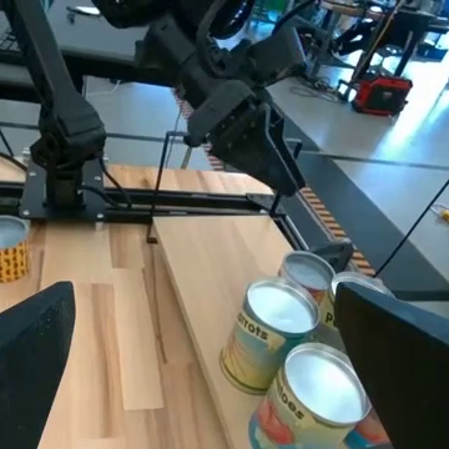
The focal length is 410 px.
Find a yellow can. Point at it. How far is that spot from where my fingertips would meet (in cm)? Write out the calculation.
Where the fingertips would meet: at (212, 295), depth ≈ 10.9 cm
Yellow can: at (3, 230), depth ≈ 51.4 cm
Forward = object depth − fingertip depth = 51.4 − 10.9 = 40.5 cm
Right of the fingertips ≈ -22.7 cm
Down from the fingertips ≈ -1.5 cm
Total distance = √(forward² + right² + down²) = √(40.5² + (-22.7)² + (-1.5)²) = 46.5 cm
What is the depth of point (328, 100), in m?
4.25
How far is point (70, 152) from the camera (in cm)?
53.8
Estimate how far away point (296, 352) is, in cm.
32.5
